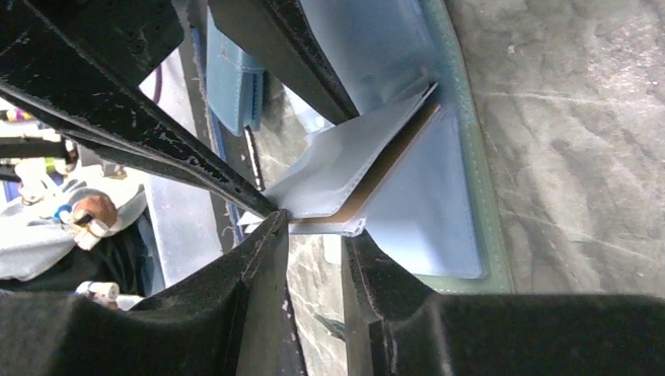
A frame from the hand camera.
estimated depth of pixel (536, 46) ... 4.6 in.
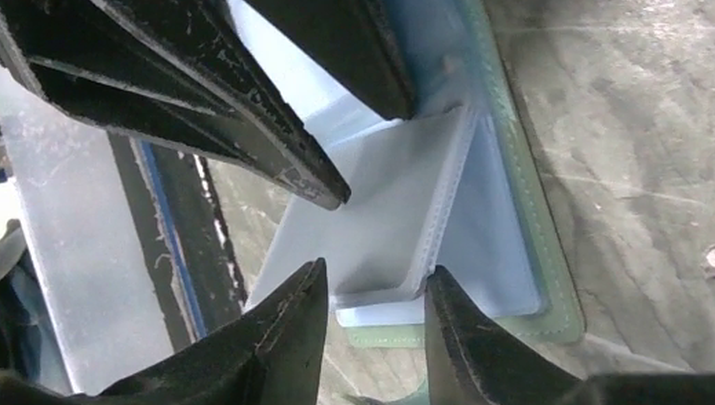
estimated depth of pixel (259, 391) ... 3.1 in.
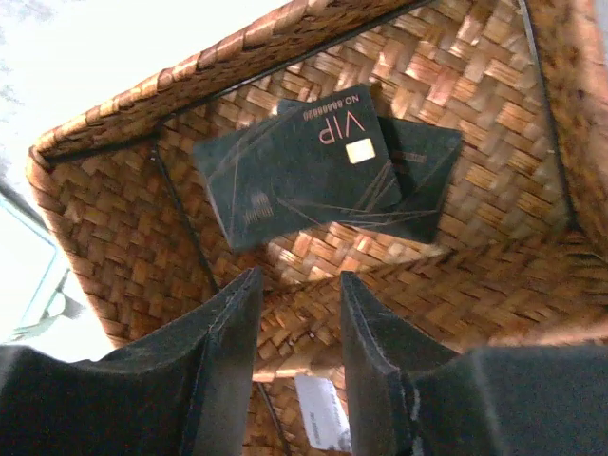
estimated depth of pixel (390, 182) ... 7.4 in.
